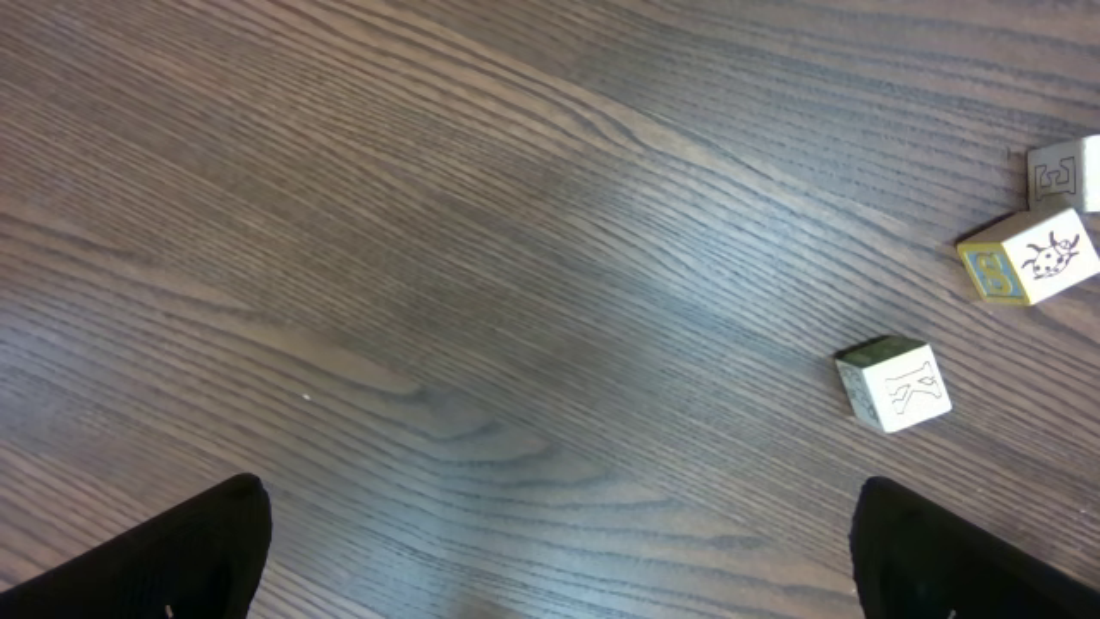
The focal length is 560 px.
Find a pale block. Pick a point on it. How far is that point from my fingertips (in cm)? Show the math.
Where the fingertips would meet: pixel (546, 508), depth ≈ 9.5 cm
Pale block: pixel (1063, 164), depth ≈ 23.1 cm
Forward = object depth - fingertip depth = 23.1 - 9.5 = 13.6 cm
Right of the fingertips ≈ 21.5 cm
Down from the fingertips ≈ -9.5 cm
Distance = √(forward² + right² + down²) = √(13.6² + 21.5² + (-9.5)²) = 27.2 cm
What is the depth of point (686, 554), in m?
0.275
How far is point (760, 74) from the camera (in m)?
0.256
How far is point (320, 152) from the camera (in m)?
0.270
